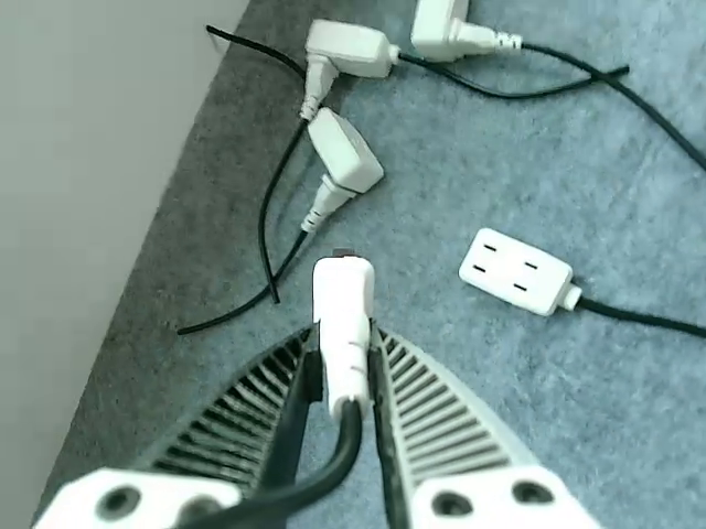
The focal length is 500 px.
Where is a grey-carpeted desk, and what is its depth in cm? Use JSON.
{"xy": [618, 420], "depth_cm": 23.7}
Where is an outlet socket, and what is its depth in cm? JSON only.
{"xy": [516, 272], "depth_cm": 24.5}
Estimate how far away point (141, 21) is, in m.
0.32
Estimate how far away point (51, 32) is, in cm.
27.7
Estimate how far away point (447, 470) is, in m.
0.08
